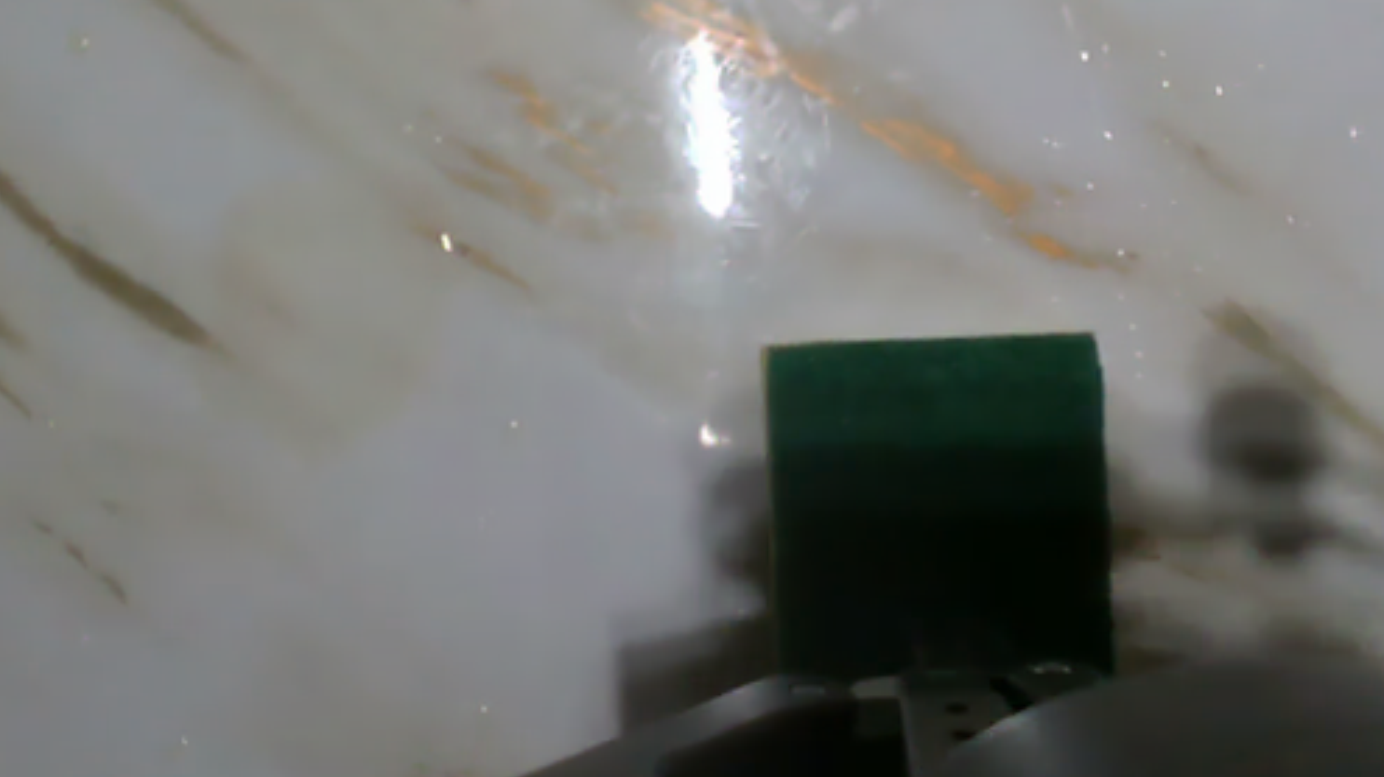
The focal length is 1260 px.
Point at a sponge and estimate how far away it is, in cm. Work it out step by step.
Location: (940, 526)
Edges: (772, 514), (1104, 502)
Size in pixels = sqrt((1104 - 772)^2 + (514 - 502)^2) = 332 px
Physical size: about 6.9 cm
Depth = focal length * physical size / size in pixels = 1260 * 6.9 / 332 = 26.2 cm
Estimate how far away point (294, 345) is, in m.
0.295
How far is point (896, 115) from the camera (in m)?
0.292
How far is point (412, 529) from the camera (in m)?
0.296
